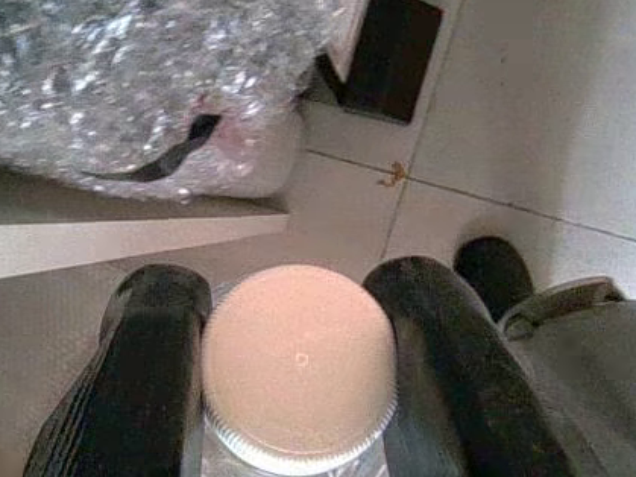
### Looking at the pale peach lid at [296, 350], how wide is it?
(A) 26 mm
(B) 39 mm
A

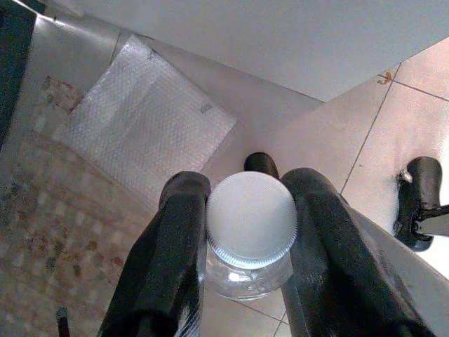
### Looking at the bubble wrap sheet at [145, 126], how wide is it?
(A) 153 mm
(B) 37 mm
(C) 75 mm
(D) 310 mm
D

